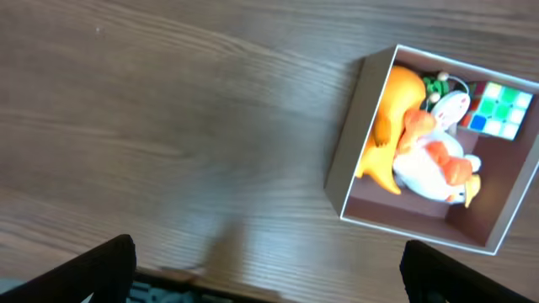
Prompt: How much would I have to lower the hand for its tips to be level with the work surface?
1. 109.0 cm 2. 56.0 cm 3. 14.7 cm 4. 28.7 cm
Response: 4

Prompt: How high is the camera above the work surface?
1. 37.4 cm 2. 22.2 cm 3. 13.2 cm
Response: 1

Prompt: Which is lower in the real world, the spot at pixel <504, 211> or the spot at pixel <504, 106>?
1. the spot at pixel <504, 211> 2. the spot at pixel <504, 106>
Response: 2

